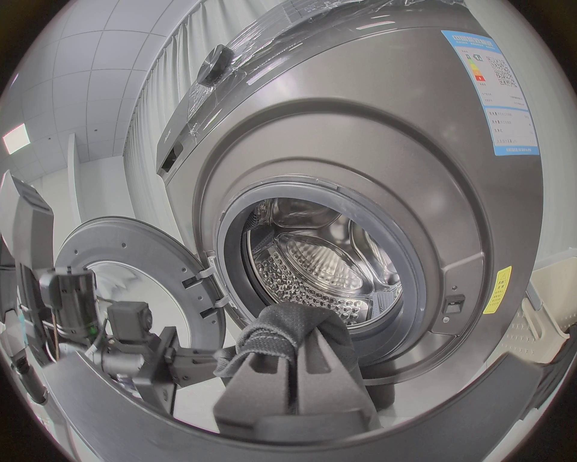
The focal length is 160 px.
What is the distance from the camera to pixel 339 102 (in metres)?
0.100

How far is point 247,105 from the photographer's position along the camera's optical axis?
136mm

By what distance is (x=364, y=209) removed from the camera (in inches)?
4.89

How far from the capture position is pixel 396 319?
0.585 ft

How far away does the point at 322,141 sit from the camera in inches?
4.98

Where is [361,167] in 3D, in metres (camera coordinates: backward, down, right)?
(-0.119, -0.054, 0.062)

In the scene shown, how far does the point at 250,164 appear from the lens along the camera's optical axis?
17.7 cm

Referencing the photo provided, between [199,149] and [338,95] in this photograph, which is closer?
[338,95]

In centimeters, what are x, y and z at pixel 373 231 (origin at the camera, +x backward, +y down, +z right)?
(-12.6, 0.0, 7.3)

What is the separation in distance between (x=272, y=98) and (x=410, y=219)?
0.548 feet

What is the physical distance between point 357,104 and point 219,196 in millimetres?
213

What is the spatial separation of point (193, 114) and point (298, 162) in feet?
0.582

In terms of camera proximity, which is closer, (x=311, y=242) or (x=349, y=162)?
(x=349, y=162)

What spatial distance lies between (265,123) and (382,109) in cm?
11.1

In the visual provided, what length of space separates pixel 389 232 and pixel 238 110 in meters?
0.197

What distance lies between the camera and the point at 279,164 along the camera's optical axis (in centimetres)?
15.8

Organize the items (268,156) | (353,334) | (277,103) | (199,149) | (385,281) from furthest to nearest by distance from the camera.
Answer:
(385,281)
(353,334)
(199,149)
(268,156)
(277,103)

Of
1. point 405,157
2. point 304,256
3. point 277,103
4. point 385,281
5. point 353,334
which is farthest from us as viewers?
point 304,256

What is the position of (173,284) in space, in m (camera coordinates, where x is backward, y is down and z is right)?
(-0.255, 0.106, -0.228)

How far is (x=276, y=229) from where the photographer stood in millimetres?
570

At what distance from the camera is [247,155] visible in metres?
0.174

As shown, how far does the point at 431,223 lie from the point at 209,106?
0.909ft
